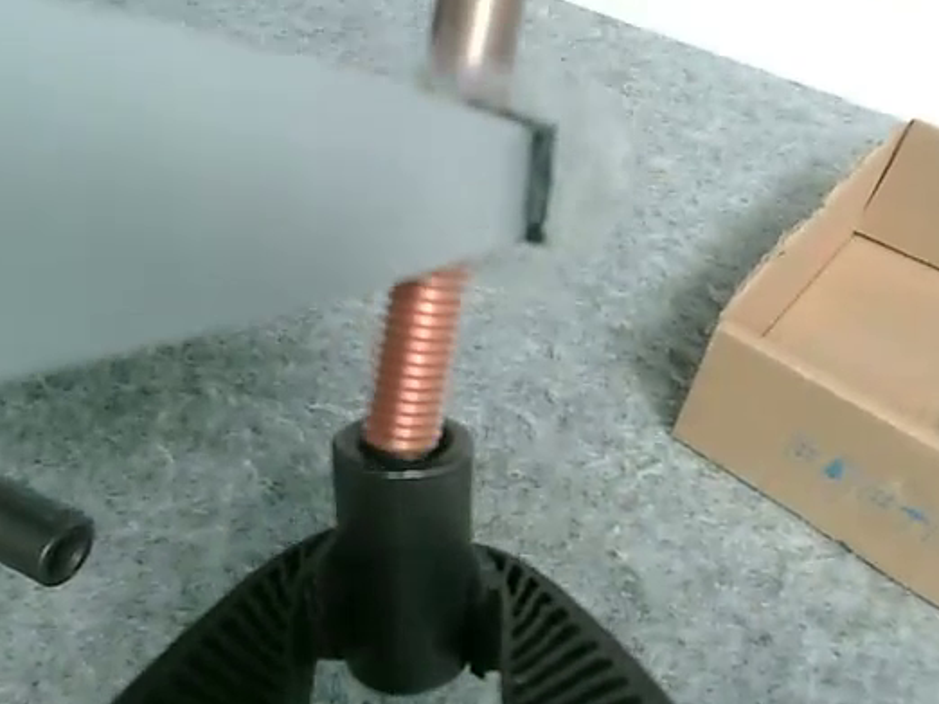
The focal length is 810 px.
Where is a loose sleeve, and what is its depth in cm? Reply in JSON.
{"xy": [20, 530], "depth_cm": 20.4}
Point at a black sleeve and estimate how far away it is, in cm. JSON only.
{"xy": [400, 566], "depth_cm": 9.5}
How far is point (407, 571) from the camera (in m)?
0.096
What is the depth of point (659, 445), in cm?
25.7
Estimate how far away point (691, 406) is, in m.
0.243
